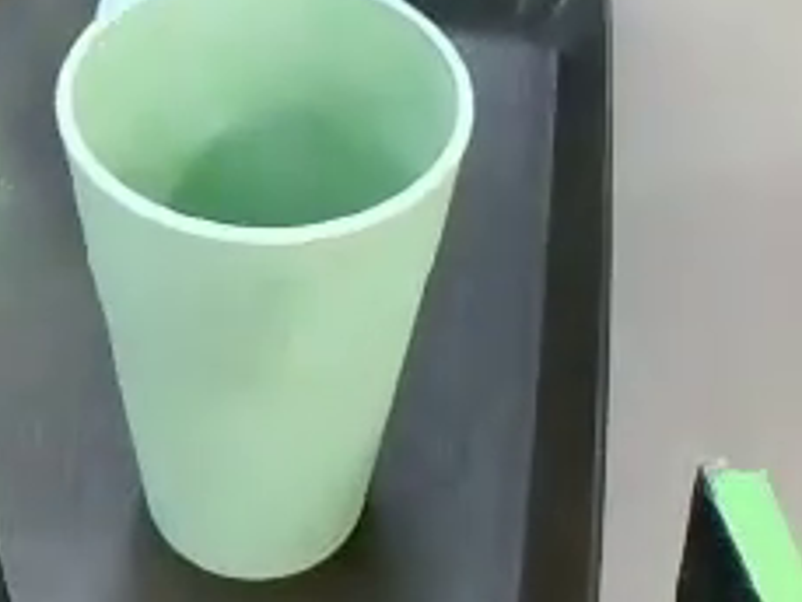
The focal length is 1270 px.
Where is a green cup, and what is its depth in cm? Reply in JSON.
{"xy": [260, 281], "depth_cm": 24.3}
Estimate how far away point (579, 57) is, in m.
0.519
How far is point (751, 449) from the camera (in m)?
0.398
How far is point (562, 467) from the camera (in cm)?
37.1
